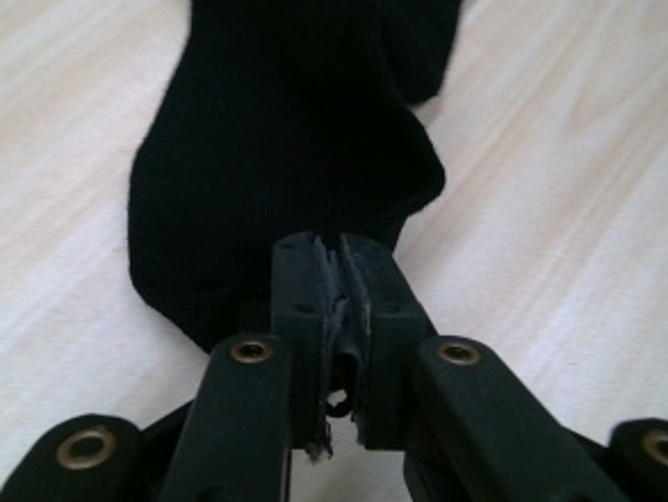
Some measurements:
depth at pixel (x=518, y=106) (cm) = 15.0
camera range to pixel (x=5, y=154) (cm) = 12.3
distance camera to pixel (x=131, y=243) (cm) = 10.7
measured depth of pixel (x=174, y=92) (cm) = 13.2
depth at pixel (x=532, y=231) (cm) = 13.3
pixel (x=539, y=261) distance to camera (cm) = 13.0
